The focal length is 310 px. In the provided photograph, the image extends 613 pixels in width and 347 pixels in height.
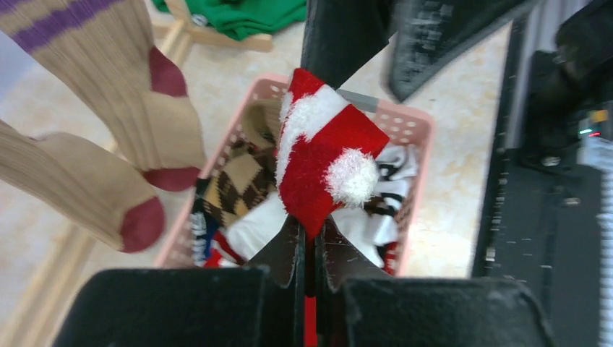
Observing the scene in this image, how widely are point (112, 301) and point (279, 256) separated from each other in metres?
0.058

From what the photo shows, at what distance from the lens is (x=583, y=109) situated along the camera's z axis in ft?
1.204

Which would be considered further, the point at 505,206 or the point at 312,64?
the point at 505,206

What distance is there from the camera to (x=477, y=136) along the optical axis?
1.356ft

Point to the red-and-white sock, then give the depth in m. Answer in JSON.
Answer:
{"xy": [318, 159], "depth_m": 0.108}

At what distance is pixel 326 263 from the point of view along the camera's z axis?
0.082 metres

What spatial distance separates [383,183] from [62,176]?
0.885 feet

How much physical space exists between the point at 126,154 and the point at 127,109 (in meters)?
0.063

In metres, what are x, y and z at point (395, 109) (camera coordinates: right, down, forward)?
(0.091, -0.069, 0.336)

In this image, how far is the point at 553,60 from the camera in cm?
44.9

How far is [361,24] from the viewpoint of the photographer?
0.153m

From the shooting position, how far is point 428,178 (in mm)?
391

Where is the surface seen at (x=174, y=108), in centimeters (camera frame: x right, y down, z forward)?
(-11.4, -5.4, 25.9)

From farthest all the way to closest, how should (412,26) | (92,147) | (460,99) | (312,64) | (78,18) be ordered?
(460,99)
(92,147)
(78,18)
(312,64)
(412,26)

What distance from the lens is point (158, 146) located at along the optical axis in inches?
11.08

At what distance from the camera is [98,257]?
14.42 inches

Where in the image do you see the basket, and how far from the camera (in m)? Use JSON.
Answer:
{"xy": [413, 119], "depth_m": 0.334}

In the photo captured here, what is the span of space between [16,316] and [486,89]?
61.5 centimetres

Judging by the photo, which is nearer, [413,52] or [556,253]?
[413,52]
